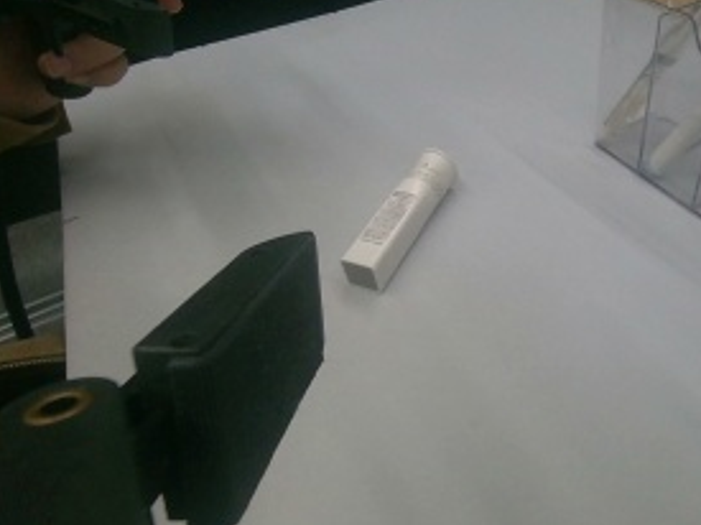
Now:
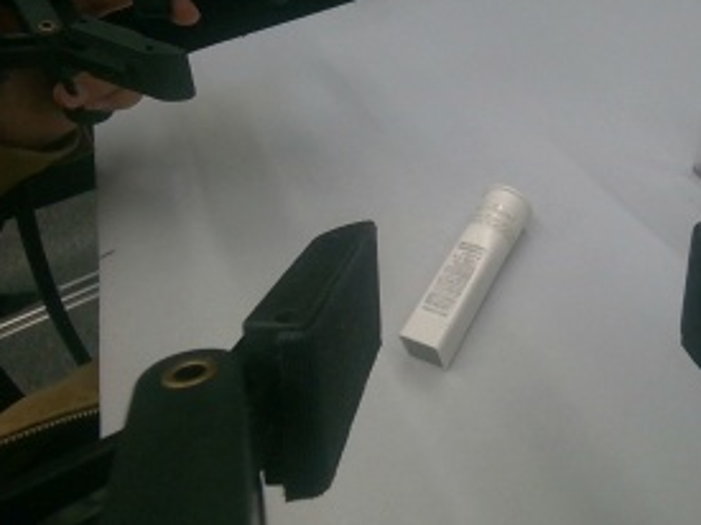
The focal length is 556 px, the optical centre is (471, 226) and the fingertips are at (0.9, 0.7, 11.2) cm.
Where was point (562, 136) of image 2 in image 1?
[487, 121]
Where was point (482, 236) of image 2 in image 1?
[413, 186]
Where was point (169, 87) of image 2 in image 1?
[153, 44]
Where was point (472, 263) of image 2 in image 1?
[404, 206]
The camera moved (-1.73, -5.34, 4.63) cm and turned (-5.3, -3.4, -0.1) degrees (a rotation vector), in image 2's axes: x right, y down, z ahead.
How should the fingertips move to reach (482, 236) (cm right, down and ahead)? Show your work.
In image 1: (413, 186)
Lens distortion: small
Without the rotation = (413, 186) rotated by (5.3, 3.4, 0.1) degrees = (446, 134)
Shift in y = 134 - 236 = -102 px
Pixels from centre = 134 - 226 = -92 px
Depth = (focal length * move down - pixels from centre * move ahead) / shift = (556 * (-5.34) - (-92) * 4.63) / (-102) = (-2969.04 - (-425.96)) / (-102) = -2543.08 / (-102) = 24.9 cm
Right of the camera = (x - centre x) * depth / focal length = (482 - 471) * 24.9 / 556 = 0.5 cm
Down from the camera = (y - centre y) * depth / focal length = (236 - 226) * 24.9 / 556 = 0.4 cm
Offset = (right, down, depth) - fingertips = (0.5, 0.4, 24.9) - (0.9, 0.7, 11.2) = (-0.4, -0.3, 13.7) cm
Between the fingers? no
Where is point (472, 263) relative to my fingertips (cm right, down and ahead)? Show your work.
In image 1: (404, 206)
Lens distortion: small
Without the rotation = (404, 206) rotated by (5.3, 3.4, 0.1) degrees = (437, 154)
Shift in y = 154 - 263 = -109 px
Pixels from centre = 154 - 226 = -72 px
Depth = (focal length * move down - pixels from centre * move ahead) / shift = (556 * (-5.34) - (-72) * 4.63) / (-109) = (-2969.04 - (-333.36)) / (-109) = -2635.68 / (-109) = 24.2 cm
Right of the camera = (x - centre x) * depth / focal length = (472 - 471) * 24.2 / 556 = 0.0 cm
Down from the camera = (y - centre y) * depth / focal length = (263 - 226) * 24.2 / 556 = 1.6 cm
Offset = (right, down, depth) - fingertips = (0.0, 1.6, 24.2) - (0.9, 0.7, 11.2) = (-0.9, 0.9, 13.0) cm
Between the fingers? no
